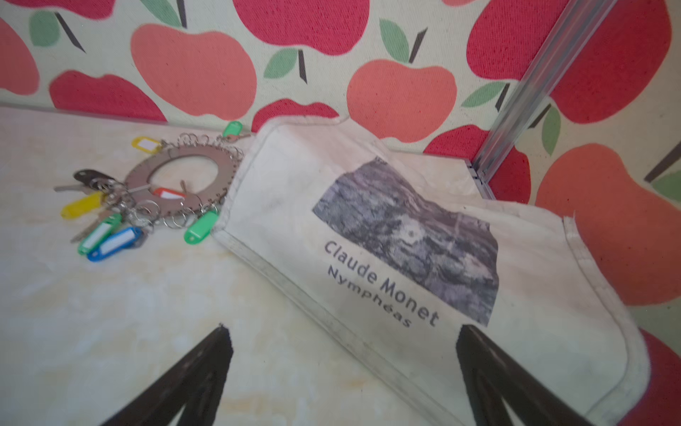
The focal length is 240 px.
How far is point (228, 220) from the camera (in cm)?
26.4
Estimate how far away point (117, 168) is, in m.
0.33
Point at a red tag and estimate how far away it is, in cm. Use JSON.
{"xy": [170, 193], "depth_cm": 31.1}
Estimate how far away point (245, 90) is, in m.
0.40
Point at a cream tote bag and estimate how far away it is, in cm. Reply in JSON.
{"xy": [294, 191], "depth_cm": 23.2}
